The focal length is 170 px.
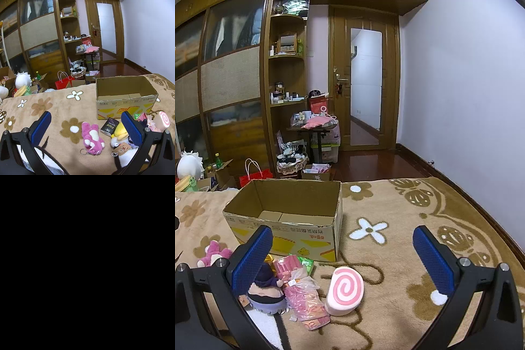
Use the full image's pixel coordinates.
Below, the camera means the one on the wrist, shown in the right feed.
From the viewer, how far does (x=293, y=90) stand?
1384 millimetres

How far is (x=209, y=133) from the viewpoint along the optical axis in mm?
1153

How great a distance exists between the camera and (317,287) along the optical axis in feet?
0.726

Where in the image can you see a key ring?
(214,254)

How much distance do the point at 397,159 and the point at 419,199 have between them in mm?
1628

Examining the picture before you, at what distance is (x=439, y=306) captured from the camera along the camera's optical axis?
0.642ft

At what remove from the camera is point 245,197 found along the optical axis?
0.354m

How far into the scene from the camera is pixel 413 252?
0.312m

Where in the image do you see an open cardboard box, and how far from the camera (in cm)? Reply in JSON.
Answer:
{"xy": [290, 234], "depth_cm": 26.7}

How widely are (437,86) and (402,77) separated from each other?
2.335ft

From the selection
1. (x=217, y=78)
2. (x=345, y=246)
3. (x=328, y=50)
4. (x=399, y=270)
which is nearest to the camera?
(x=399, y=270)

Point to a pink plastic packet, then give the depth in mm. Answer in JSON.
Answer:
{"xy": [303, 299], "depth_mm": 199}

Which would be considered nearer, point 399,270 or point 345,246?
point 399,270

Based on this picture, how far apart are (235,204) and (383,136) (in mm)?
2088

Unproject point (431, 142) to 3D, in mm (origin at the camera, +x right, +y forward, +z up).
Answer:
(856, 1569, 344)

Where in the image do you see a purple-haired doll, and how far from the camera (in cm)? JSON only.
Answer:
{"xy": [267, 289], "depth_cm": 18.9}

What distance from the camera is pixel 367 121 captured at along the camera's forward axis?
2086 millimetres

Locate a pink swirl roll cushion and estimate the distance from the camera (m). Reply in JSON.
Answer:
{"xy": [345, 291], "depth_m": 0.202}

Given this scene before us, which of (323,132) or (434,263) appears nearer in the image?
(434,263)

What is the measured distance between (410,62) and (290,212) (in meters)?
2.119

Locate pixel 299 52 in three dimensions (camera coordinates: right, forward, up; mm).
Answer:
(-449, 1174, 1126)

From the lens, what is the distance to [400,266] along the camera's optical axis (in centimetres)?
28.5
